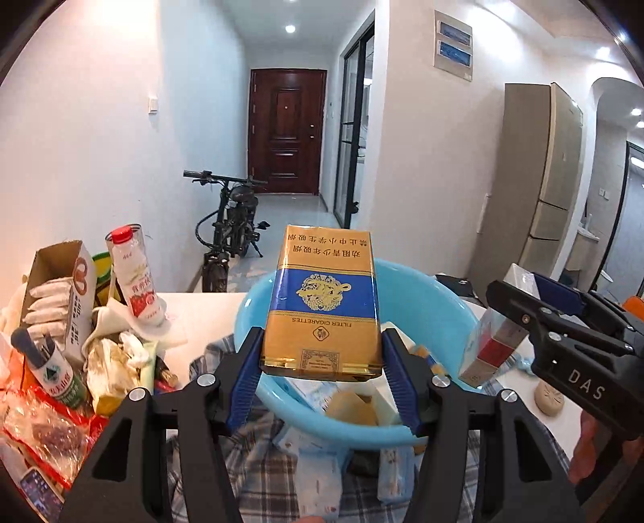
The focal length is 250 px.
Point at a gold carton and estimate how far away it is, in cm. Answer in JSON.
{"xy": [323, 326], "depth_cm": 11.0}
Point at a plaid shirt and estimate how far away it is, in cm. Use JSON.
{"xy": [262, 474], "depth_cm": 20.3}
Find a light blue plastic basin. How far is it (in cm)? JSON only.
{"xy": [421, 305], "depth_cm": 36.0}
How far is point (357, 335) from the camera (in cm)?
10.8
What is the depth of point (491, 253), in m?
1.545
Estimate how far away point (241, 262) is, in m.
2.054
